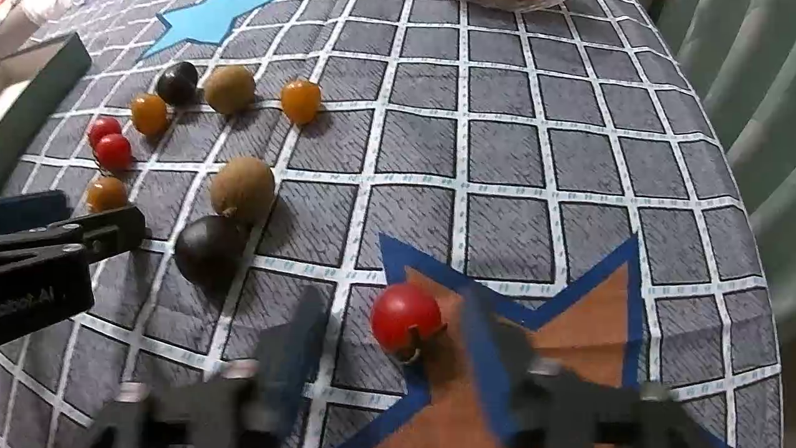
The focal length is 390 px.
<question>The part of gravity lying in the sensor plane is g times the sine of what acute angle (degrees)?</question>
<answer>31</answer>
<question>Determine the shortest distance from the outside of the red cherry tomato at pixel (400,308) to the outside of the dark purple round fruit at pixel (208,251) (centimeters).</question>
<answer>5.1</answer>
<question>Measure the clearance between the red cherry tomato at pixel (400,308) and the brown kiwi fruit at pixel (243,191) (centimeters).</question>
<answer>5.7</answer>
